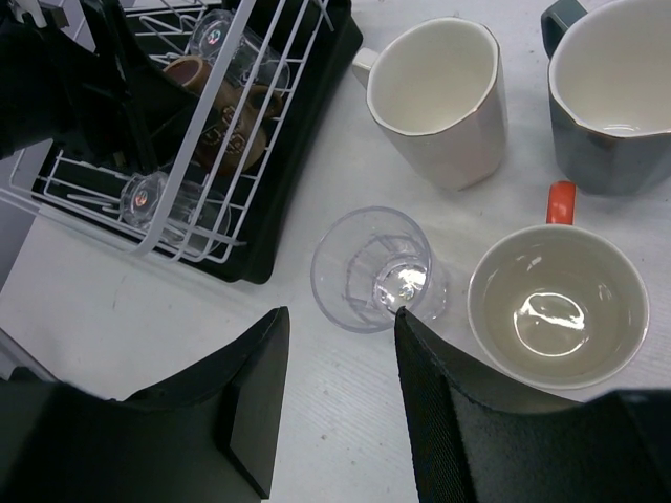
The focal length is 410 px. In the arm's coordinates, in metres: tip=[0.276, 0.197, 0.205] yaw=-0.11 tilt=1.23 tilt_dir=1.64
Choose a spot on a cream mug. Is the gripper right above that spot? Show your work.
Cream mug: at (558, 299)
Where the gripper would land: (454, 350)
Gap right in the picture ≈ 0.075 m
Gap up in the picture ≈ 0.031 m
Picture right, in the arm's axes = (cos(yaw), sin(yaw)) = (cos(-0.11), sin(-0.11)) = (0.994, -0.110)
Picture up, in the arm's axes = (-sin(yaw), cos(yaw)) = (0.110, 0.994)
Move = gap right * picture right + gap up * picture up = 0.075 * (0.994, -0.110) + 0.031 * (0.110, 0.994) = (0.078, 0.023) m
Goal = tip + move = (0.276, 0.197) + (0.078, 0.023) = (0.354, 0.220) m
Length of the move = sqrt(0.078^2 + 0.023^2) = 0.081 m
Lined up (within 0.02 m)? 0.081 >= 0.02, so no
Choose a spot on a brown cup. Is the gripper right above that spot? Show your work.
Brown cup: at (190, 70)
Where the gripper would land: (454, 350)
Gap right in the picture ≈ -0.154 m
Gap up in the picture ≈ 0.206 m
Picture right, in the arm's axes = (cos(yaw), sin(yaw)) = (cos(-0.11), sin(-0.11)) = (0.994, -0.110)
Picture up, in the arm's axes = (-sin(yaw), cos(yaw)) = (0.110, 0.994)
Move = gap right * picture right + gap up * picture up = -0.154 * (0.994, -0.110) + 0.206 * (0.110, 0.994) = (-0.130, 0.222) m
Goal = tip + move = (0.276, 0.197) + (-0.130, 0.222) = (0.146, 0.419) m
Length of the move = sqrt((-0.130)^2 + 0.222^2) = 0.257 m
Lined up (within 0.02 m)? 0.257 >= 0.02, so no
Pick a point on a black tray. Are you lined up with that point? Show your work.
Black tray: at (250, 262)
Where the gripper would land: (454, 350)
Gap right in the picture ≈ -0.165 m
Gap up in the picture ≈ 0.080 m
Picture right, in the arm's axes = (cos(yaw), sin(yaw)) = (cos(-0.11), sin(-0.11)) = (0.994, -0.110)
Picture up, in the arm's axes = (-sin(yaw), cos(yaw)) = (0.110, 0.994)
Move = gap right * picture right + gap up * picture up = -0.165 * (0.994, -0.110) + 0.080 * (0.110, 0.994) = (-0.155, 0.098) m
Goal = tip + move = (0.276, 0.197) + (-0.155, 0.098) = (0.121, 0.295) m
Length of the move = sqrt((-0.155)^2 + 0.098^2) = 0.183 m
Lined up (within 0.02 m)? 0.183 >= 0.02, so no
